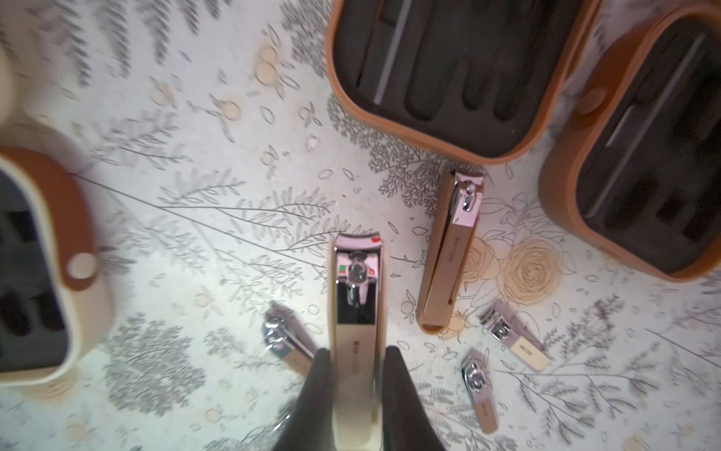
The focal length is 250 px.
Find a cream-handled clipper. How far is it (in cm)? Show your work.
Position in the image: (356, 268)
Opposite edges: (332, 342), (379, 342)
Apparent size = 379 − 332 = 47 px
Physical size ≈ 1.6 cm
Distance from the camera = focal length × physical size ÷ apparent size = 250 × 1.6 ÷ 47 = 8.5 cm
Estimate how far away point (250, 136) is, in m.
0.129
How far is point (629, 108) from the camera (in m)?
0.123
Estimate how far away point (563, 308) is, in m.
0.160
